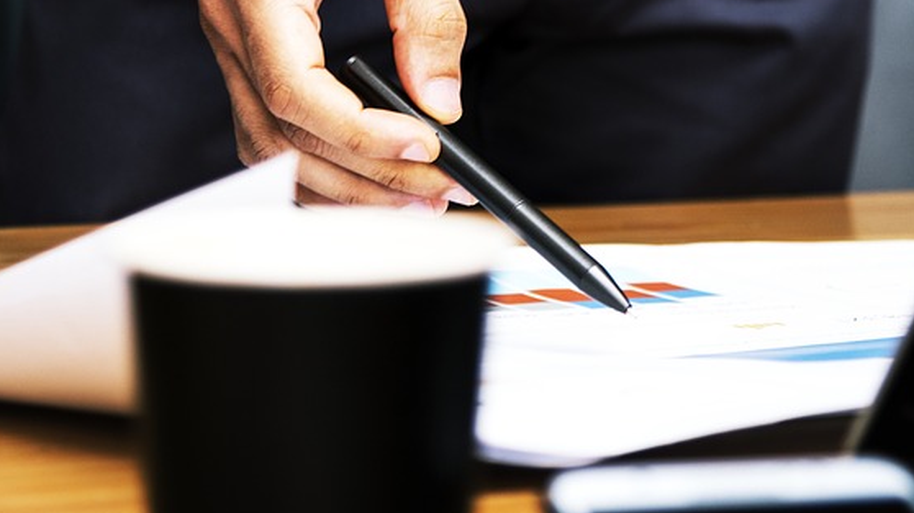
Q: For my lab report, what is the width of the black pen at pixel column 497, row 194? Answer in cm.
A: 1.2
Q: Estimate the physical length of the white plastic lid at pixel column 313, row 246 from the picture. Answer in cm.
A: 8.7
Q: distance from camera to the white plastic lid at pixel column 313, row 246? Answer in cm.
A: 72.1
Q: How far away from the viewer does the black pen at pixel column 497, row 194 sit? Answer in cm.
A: 111.5
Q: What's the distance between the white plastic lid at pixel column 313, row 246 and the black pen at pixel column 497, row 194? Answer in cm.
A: 39.5
